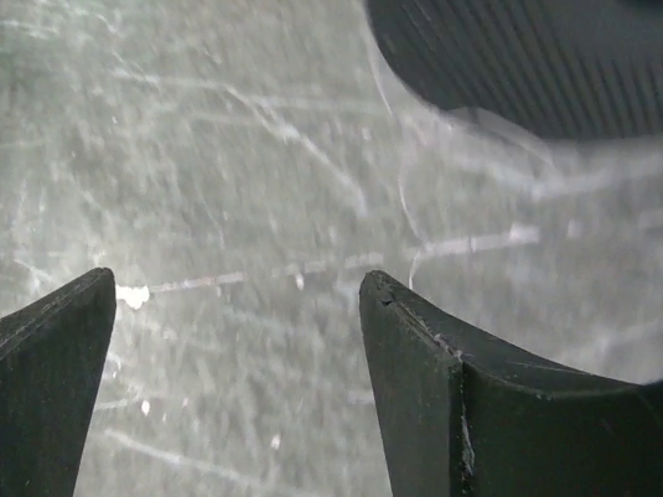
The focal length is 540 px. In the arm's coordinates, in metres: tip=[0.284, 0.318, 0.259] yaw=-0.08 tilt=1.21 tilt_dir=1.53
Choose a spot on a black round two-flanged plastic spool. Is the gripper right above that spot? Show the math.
Black round two-flanged plastic spool: pixel (607, 47)
Where the gripper would land: (288, 358)
Error right in the picture ≈ 0.125 m
Error up in the picture ≈ 0.082 m
Picture right, in the arm's axes = (cos(yaw), sin(yaw)) = (cos(-0.08), sin(-0.08)) = (0.997, -0.080)
Picture up, in the arm's axes = (-sin(yaw), cos(yaw)) = (0.080, 0.997)
Move = error right × picture right + error up × picture up = 0.125 × (0.997, -0.080) + 0.082 × (0.080, 0.997) = (0.131, 0.072) m
Target = tip + move = (0.284, 0.318) + (0.131, 0.072) = (0.415, 0.390) m
Distance to move = √(0.131² + 0.072²) = 0.149 m
Lined up (within 0.02 m)? 0.149 ≥ 0.02, so no
